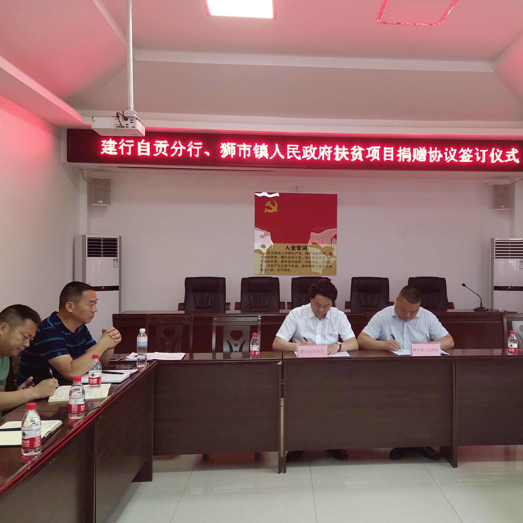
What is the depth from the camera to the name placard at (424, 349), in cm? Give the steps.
Opposite edges: (410, 349), (441, 349)
True size across the line of sight ≈ 21.2 cm
Size in the image = 441 - 410 = 31 px
Focal length ≈ 570 px
Distance from the camera = focal length · true size / size in the image = 570 · 21.2 / 31 = 389.8 cm
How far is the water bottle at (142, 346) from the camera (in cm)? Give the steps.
Opposite edges: (142, 328), (141, 370)
True size across the line of sight ≈ 27.1 cm
Size in the image = √((142 - 141)² + (370 - 328)²) = 42 px
Distance from the camera = focal length · true size / size in the image = 570 · 27.1 / 42 = 367.8 cm
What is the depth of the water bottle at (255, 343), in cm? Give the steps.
Opposite edges: (254, 332), (254, 358)
True size across the line of sight ≈ 17.9 cm
Size in the image = 358 - 332 = 26 px
Distance from the camera = focal length · true size / size in the image = 570 · 17.9 / 26 = 392.4 cm
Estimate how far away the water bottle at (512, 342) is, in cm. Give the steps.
Opposite edges: (512, 330), (512, 355)
True size across the line of sight ≈ 17.9 cm
Size in the image = 355 - 330 = 25 px
Distance from the camera = focal length · true size / size in the image = 570 · 17.9 / 25 = 408.1 cm
